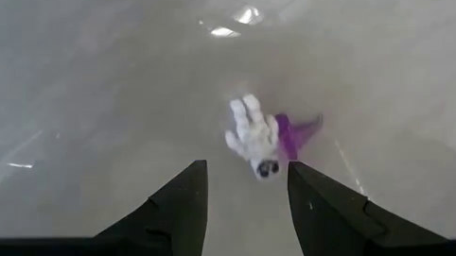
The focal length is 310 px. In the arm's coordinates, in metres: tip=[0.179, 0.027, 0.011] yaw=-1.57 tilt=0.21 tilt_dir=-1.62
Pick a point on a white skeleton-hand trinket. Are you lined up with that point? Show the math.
White skeleton-hand trinket: pixel (254, 137)
Going straight down, the gripper lands at: (240, 159)
Offset right in the picture ≈ 0.004 m
Offset up in the picture ≈ 0.010 m
Picture right, in the arm's axes = (cos(yaw), sin(yaw)) = (cos(-1.57), sin(-1.57)) = (0.001, -1.000)
Picture up, in the arm's axes = (-sin(yaw), cos(yaw)) = (1.000, 0.001)
Move = offset right * picture right + offset up * picture up = 0.004 * (0.001, -1.000) + 0.010 * (1.000, 0.001) = (0.010, -0.004) m
New position = tip + move = (0.179, 0.027) + (0.010, -0.004) = (0.189, 0.023) m
Length of the move = sqrt(0.010^2 + (-0.004)^2) = 0.011 m
Lined up (within 0.02 m)? 0.011 < 0.02, so yes
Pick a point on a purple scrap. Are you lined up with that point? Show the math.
Purple scrap: pixel (295, 133)
Going straight down, the gripper lands at: (240, 159)
Offset right in the picture ≈ 0.025 m
Offset up in the picture ≈ 0.006 m
Picture right, in the arm's axes = (cos(yaw), sin(yaw)) = (cos(-1.57), sin(-1.57)) = (0.001, -1.000)
Picture up, in the arm's axes = (-sin(yaw), cos(yaw)) = (1.000, 0.001)
Move = offset right * picture right + offset up * picture up = 0.025 * (0.001, -1.000) + 0.006 * (1.000, 0.001) = (0.006, -0.025) m
New position = tip + move = (0.179, 0.027) + (0.006, -0.025) = (0.185, 0.002) m
Length of the move = sqrt(0.006^2 + (-0.025)^2) = 0.026 m
Lined up (within 0.02 m)? 0.026 >= 0.02, so no
